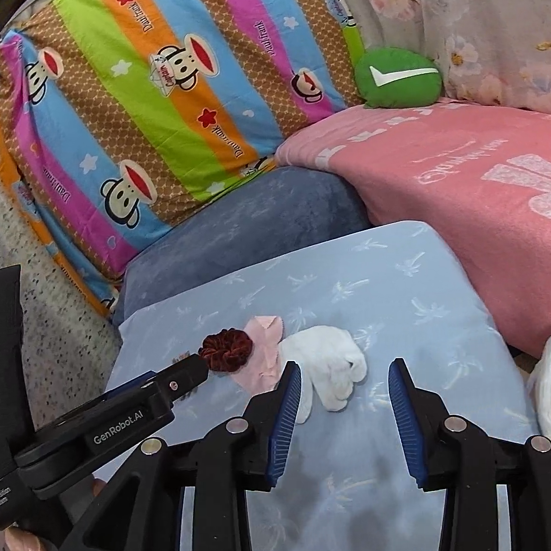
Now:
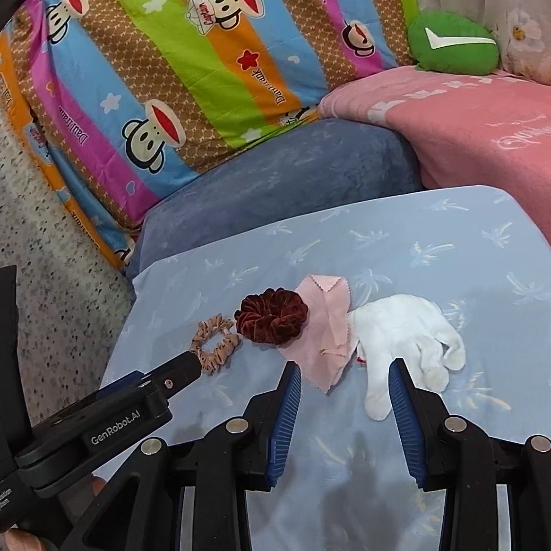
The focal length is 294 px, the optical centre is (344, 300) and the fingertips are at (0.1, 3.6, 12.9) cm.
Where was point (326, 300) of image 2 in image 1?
[266, 335]
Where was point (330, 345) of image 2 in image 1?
[265, 369]
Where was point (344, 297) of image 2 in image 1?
[278, 332]
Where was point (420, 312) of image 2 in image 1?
[332, 339]
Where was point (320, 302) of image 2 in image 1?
[262, 337]
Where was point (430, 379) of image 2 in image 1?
[337, 390]
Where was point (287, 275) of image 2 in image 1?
[238, 317]
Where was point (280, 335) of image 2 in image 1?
[230, 364]
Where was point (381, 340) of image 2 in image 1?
[302, 362]
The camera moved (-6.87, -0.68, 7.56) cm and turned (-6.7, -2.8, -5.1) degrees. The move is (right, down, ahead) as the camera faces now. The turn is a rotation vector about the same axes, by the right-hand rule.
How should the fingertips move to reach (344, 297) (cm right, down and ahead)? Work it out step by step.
Match in image 1: (278, 332)
Lens distortion: small
With the camera's turn undone = (278, 332) rotated by (6.7, 2.8, 5.1) degrees = (292, 292)
Disparity in x = 292 - 344 = -52 px
Pixels from centre = 292 - 344 = -52 px
Depth = (focal length * move right - pixels from centre * move ahead) / disparity = (294 * (-6.87) - (-52) * 7.56) / (-52) = (-2019.78 - (-393.12)) / (-52) = -1626.66 / (-52) = 31.3 cm
Right of the camera = (x - centre x) * depth / focal length = (344 - 344) * 31.3 / 294 = 0.0 cm
Down from the camera = (y - centre y) * depth / focal length = (297 - 300) * 31.3 / 294 = -0.3 cm
From the fingertips = (right, down, depth) - fingertips = (0.0, -0.3, 31.3) - (0.1, 3.6, 12.9) = (-0.1, -3.9, 18.4) cm
Between the fingers? no
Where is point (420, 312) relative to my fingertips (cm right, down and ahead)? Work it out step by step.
Match in image 1: (332, 339)
Lens distortion: small
With the camera's turn undone = (332, 339) rotated by (6.7, 2.8, 5.1) degrees = (345, 304)
Disparity in x = 345 - 420 = -75 px
Pixels from centre = 345 - 344 = 1 px
Depth = (focal length * move right - pixels from centre * move ahead) / disparity = (294 * (-6.87) - 1 * 7.56) / (-75) = (-2019.78 - 7.56) / (-75) = -2027.34 / (-75) = 27.0 cm
Right of the camera ~ 7.2 cm
Down from the camera ~ 1.2 cm
From the fingertips = (right, down, depth) - fingertips = (7.2, 1.2, 27.0) - (0.1, 3.6, 12.9) = (7.1, -2.4, 14.1) cm
Between the fingers? no
